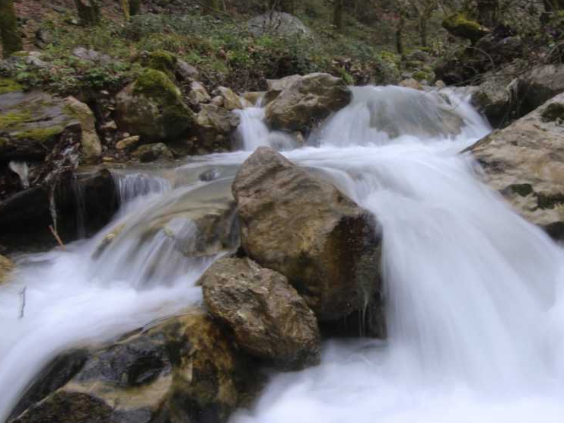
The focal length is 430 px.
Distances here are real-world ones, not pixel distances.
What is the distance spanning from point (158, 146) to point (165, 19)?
655cm

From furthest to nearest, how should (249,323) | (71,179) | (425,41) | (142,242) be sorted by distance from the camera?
(425,41) → (71,179) → (142,242) → (249,323)

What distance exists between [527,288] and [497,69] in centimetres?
659

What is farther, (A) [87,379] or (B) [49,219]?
(B) [49,219]

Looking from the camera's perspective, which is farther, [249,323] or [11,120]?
[11,120]

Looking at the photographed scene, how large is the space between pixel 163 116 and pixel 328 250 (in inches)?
163

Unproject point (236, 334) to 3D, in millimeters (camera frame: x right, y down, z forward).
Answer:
(-277, 784, 2790)

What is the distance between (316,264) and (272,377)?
0.81 m

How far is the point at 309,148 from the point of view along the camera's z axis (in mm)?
7005

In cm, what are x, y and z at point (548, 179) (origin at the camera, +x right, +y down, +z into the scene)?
(269, -33, 400)

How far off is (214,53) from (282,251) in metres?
7.66

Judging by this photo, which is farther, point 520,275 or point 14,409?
point 520,275

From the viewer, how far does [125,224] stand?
14.5ft

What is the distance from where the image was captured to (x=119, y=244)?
4.11m

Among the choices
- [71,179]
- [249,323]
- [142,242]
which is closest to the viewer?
[249,323]

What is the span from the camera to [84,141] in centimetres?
553

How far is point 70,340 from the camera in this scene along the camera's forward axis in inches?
112

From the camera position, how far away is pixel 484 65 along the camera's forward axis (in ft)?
29.6

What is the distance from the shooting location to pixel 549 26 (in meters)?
6.67

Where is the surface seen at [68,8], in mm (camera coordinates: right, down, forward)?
(-7193, -6964, 15898)

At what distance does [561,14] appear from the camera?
6.37m

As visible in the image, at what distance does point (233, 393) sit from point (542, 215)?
3.22m

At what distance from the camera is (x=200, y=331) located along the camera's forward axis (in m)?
2.68
